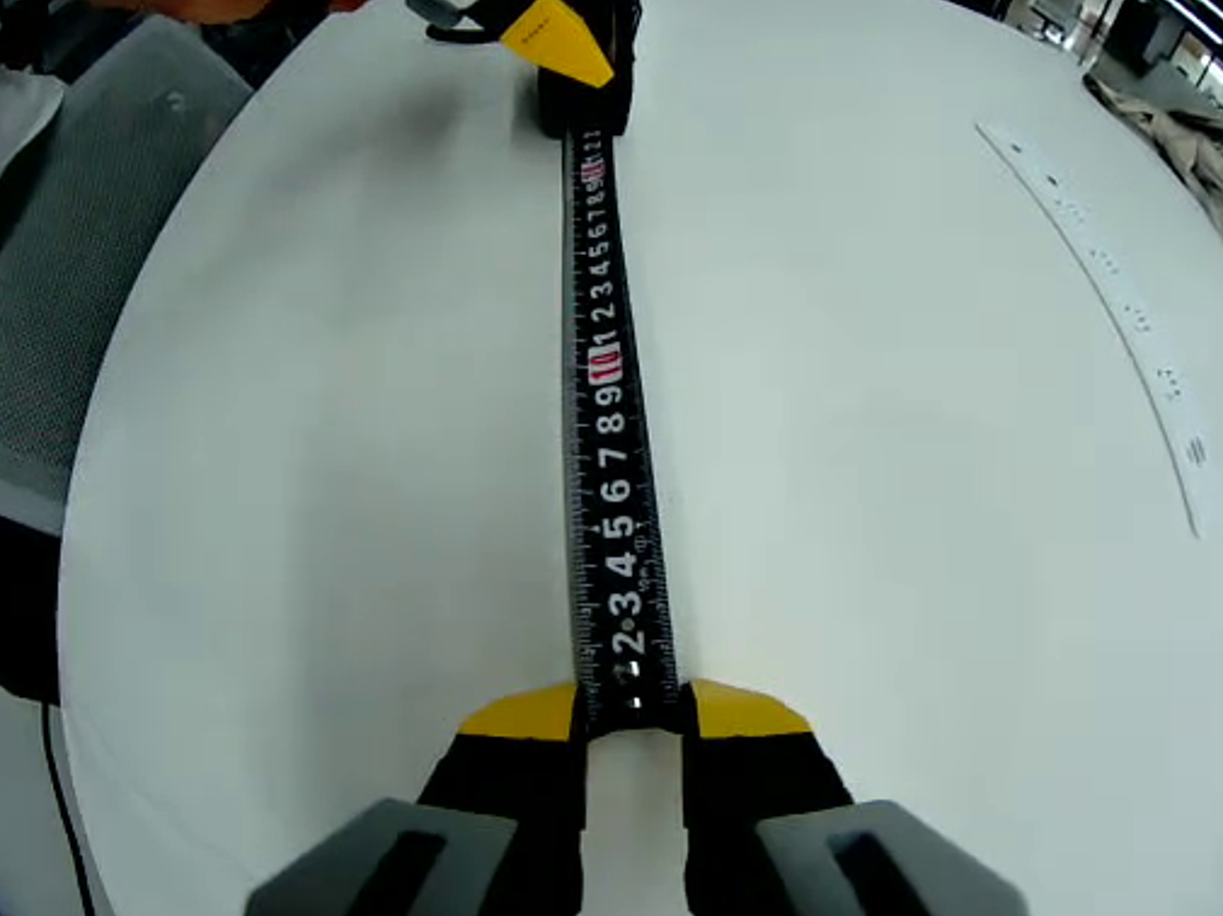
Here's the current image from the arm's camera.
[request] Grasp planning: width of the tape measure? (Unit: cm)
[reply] around 2.3 centimeters
